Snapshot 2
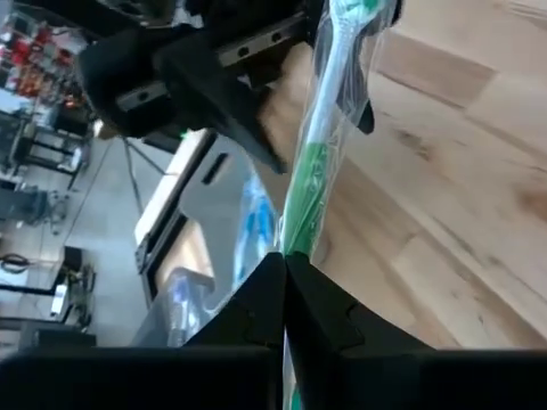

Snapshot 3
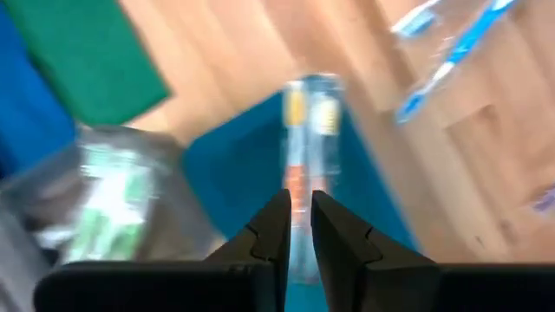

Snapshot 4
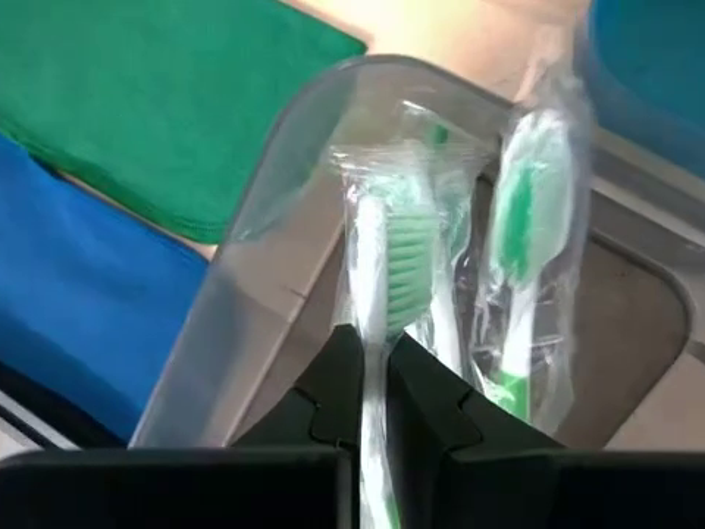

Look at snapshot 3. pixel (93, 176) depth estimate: 21.1 cm
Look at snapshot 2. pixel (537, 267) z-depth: 25.0 cm
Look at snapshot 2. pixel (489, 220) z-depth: 28.0 cm
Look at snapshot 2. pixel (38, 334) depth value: 312.9 cm
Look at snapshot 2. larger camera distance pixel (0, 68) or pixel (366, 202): pixel (0, 68)
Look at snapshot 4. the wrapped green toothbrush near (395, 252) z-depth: 10.4 cm
